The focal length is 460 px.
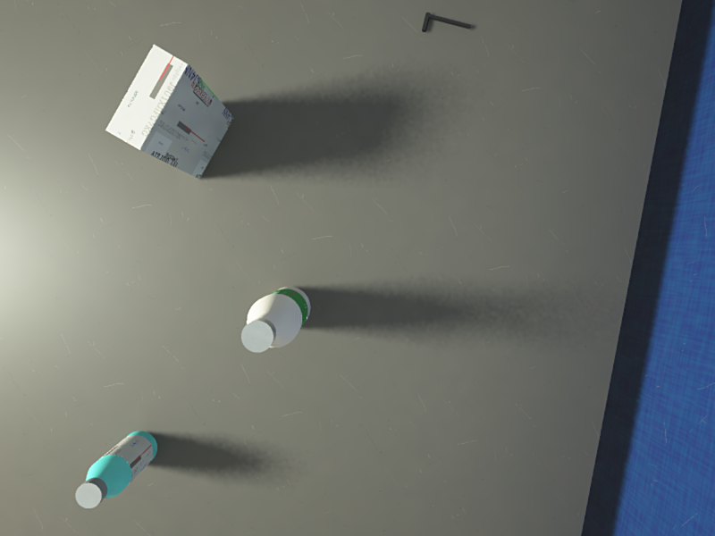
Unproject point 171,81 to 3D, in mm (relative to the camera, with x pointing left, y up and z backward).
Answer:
(189, 189, -466)

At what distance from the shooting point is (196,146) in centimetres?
58.4

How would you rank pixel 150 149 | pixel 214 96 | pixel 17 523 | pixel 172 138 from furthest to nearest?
pixel 17 523 → pixel 214 96 → pixel 172 138 → pixel 150 149

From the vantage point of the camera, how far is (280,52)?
2.126ft

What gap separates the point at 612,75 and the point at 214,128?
1.851 ft

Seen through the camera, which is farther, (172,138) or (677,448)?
(677,448)

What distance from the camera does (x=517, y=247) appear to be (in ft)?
2.175

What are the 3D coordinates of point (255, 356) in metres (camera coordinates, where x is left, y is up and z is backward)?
(0.147, -0.128, -0.661)

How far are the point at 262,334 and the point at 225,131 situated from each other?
349 mm

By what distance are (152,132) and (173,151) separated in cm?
6.5

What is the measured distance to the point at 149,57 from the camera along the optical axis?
46.4 cm

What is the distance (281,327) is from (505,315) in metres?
0.350

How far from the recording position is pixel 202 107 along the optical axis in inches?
21.41

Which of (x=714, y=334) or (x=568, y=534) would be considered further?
(x=568, y=534)

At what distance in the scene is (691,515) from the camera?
0.589 metres

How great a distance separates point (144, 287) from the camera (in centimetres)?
65.5

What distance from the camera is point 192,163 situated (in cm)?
60.3
